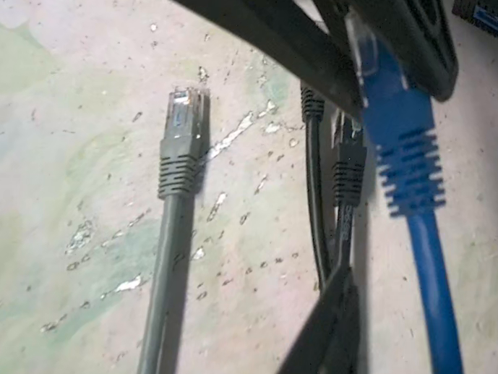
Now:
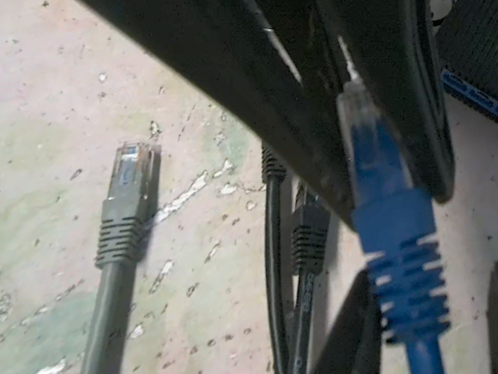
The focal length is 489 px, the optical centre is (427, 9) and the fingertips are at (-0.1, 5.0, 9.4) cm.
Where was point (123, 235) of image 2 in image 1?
[180, 171]
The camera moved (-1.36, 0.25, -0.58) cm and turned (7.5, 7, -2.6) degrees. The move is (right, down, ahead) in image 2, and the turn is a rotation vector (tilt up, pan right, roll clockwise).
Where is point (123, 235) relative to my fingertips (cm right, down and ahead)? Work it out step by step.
Match in image 1: (180, 171)
Lens distortion: small
Without the rotation = (180, 171) rotated by (-7.5, -7, 2.6) degrees = (73, 247)
Shift in x = 73 − 123 = -50 px
Pixels from centre = 73 − 427 = -354 px
Depth = (focal length × move right − pixels from centre × move ahead) / shift = (489 × (-1.36) − (-354) × (-0.58)) / (-50) = (-665.04 − 205.32) / (-50) = -870.36 / (-50) = 17.4 cm
Right of the camera ≈ -10.9 cm
Down from the camera ≈ 7.5 cm
From the fingertips = (right, down, depth) − fingertips = (-10.9, 7.5, 17.4) − (-0.1, 5.0, 9.4) = (-10.8, 2.5, 8.0) cm
Between the fingers? no
